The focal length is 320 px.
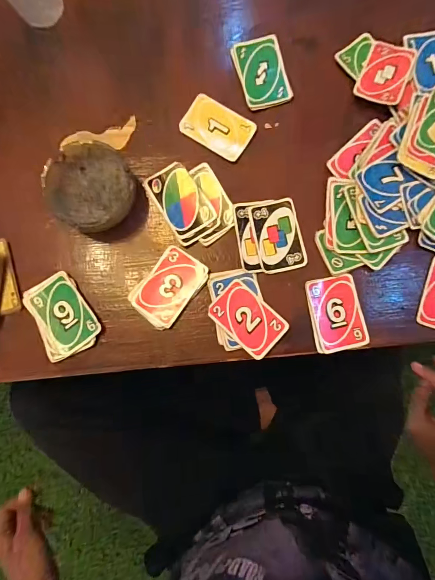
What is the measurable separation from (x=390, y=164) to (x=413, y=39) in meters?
0.17

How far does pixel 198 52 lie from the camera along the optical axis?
417 mm

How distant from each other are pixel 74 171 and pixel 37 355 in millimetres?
216

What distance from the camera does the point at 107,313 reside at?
0.38 metres

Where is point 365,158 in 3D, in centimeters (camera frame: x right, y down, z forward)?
(17.6, -15.4, 37.5)

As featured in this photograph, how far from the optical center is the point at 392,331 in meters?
0.35

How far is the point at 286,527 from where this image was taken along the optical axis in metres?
0.35

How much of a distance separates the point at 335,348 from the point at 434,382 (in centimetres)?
11.1

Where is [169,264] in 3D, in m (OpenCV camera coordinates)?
(-0.055, -0.029, 0.382)

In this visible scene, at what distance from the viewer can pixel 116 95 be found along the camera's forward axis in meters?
0.43

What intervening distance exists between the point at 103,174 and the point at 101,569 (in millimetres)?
737

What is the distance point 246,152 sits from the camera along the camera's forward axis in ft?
1.31

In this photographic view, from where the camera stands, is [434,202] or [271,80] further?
[271,80]

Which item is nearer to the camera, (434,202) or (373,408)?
(434,202)

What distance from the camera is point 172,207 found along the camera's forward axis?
391 millimetres

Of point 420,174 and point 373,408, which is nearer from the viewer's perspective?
point 420,174

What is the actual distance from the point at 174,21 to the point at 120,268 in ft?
1.05

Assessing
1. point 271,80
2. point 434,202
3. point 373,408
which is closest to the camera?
point 434,202

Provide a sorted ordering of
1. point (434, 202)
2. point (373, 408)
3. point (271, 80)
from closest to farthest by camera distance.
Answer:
point (434, 202), point (271, 80), point (373, 408)

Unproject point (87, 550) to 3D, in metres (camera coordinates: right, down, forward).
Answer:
(-0.259, 0.524, 0.636)

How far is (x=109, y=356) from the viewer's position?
0.37m

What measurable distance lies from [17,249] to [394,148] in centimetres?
45.6

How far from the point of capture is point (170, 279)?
37.9 cm
